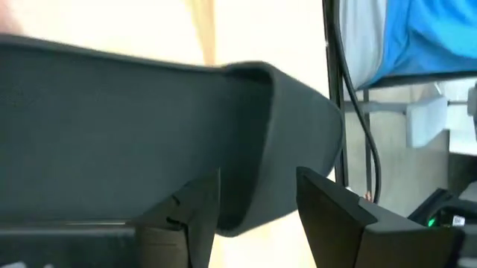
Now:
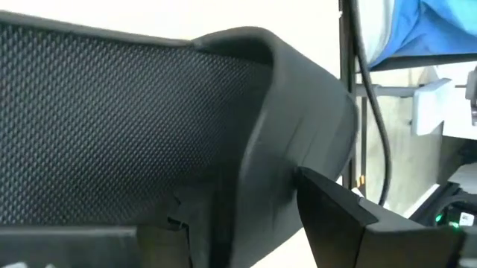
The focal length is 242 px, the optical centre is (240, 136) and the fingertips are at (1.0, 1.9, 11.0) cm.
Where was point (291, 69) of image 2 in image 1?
[287, 91]
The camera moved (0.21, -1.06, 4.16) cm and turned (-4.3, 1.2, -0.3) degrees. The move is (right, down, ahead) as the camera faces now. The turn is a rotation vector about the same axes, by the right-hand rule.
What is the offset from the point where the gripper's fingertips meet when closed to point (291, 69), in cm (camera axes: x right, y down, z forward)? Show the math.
Same point in image 1: (287, 91)
Lens distortion: small, but the point shifts too little to triangulate reliably
Depth ~ 9.7 cm
Right of the camera = (x - centre x) * depth / focal length = (291 - 240) * 9.7 / 242 = 2.0 cm
Down from the camera = (y - centre y) * depth / focal length = (69 - 136) * 9.7 / 242 = -2.7 cm
From the fingertips = (right, down, depth) - fingertips = (2.0, -2.7, 9.7) - (1.0, 1.9, 11.0) = (1.0, -4.6, -1.3) cm
Between the fingers? no
